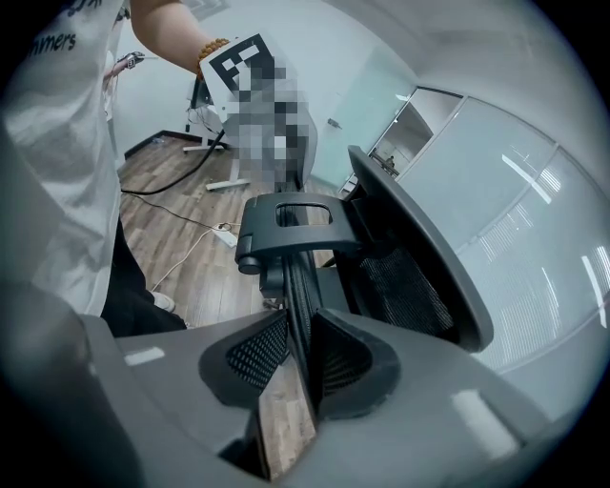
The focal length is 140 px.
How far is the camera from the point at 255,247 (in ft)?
0.39

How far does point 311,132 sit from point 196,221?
1.39 m

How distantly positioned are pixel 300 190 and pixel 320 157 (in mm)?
2527

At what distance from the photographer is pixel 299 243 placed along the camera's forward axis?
121mm

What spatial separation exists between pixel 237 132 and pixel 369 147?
9.414 feet

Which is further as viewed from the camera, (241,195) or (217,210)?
(241,195)

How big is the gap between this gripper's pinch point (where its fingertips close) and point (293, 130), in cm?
20.7

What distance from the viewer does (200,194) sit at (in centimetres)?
130.7

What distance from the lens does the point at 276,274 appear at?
0.12m

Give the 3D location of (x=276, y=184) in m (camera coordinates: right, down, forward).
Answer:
(-0.042, -0.087, 0.205)

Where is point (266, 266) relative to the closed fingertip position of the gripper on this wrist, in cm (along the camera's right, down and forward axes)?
(-2.7, -3.2, 1.6)

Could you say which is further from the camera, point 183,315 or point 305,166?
point 183,315

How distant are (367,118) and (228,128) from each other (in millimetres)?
2696

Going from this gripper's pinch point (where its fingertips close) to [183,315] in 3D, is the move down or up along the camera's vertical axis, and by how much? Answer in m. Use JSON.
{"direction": "down", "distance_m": 0.425}

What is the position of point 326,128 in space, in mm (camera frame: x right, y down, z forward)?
(337, -1782, 1891)

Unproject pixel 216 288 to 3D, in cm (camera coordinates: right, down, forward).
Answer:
(-64.4, 33.7, 93.6)

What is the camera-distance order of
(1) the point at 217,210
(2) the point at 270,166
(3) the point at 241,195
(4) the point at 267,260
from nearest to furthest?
(4) the point at 267,260, (2) the point at 270,166, (1) the point at 217,210, (3) the point at 241,195

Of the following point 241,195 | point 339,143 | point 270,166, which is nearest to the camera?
point 270,166

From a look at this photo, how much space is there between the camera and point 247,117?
0.13 meters

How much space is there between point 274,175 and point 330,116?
2.41m

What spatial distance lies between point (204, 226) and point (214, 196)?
43.3 cm

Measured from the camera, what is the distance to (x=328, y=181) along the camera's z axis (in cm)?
273.1

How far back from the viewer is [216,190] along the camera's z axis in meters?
1.45

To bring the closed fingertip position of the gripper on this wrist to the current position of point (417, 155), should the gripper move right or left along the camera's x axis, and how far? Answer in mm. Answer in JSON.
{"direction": "right", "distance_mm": 1445}

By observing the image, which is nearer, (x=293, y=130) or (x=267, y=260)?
(x=267, y=260)

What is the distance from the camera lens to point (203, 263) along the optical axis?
97.9 cm

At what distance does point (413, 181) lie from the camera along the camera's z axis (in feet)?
4.72
